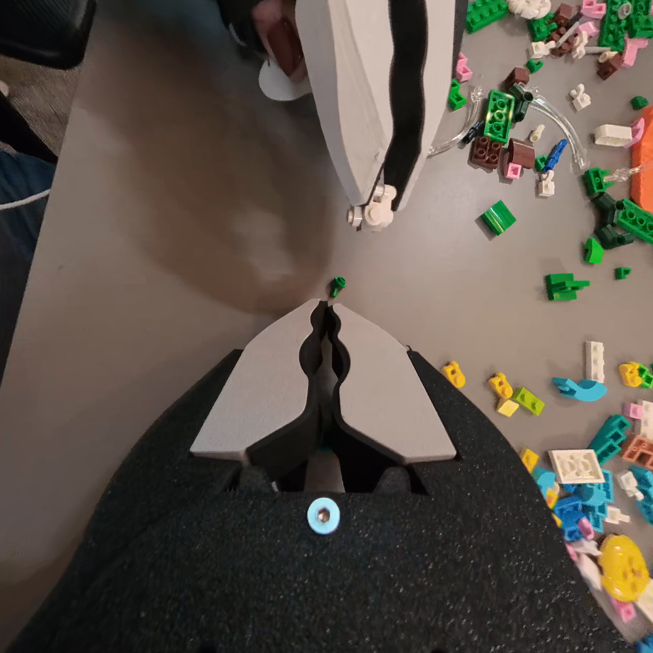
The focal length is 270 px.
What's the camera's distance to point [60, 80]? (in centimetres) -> Maybe 82.6 centimetres.
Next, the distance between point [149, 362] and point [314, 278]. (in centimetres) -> Approximately 9.2 centimetres.
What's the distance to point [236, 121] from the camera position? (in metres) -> It's about 0.150 metres away.
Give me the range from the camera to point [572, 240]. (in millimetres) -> It's 173 millimetres away.
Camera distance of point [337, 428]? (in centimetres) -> The camera is 7.2 centimetres from point [337, 428].
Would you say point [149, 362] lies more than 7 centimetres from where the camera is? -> Yes.
